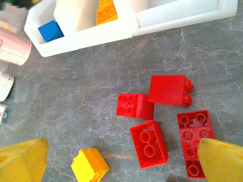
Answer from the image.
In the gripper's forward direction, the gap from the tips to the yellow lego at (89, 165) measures 65 millimeters.
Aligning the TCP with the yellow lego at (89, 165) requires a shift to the left.
